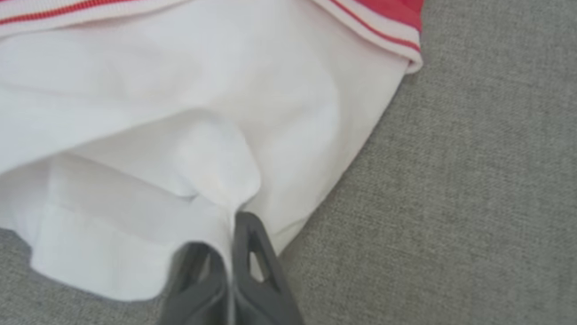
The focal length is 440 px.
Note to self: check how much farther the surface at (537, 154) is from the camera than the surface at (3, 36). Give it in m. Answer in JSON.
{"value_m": 0.023}
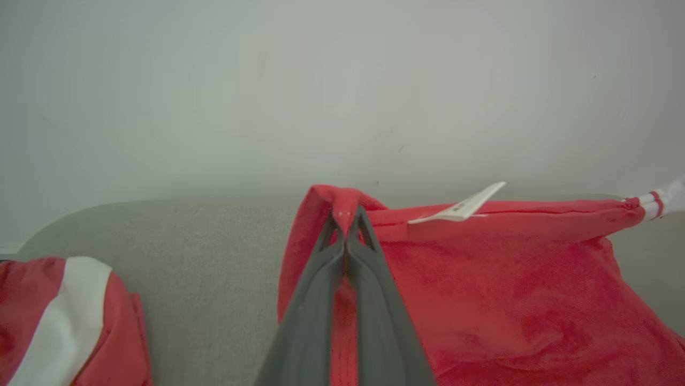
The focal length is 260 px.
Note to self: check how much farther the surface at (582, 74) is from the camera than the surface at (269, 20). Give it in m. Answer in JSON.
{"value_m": 0.147}
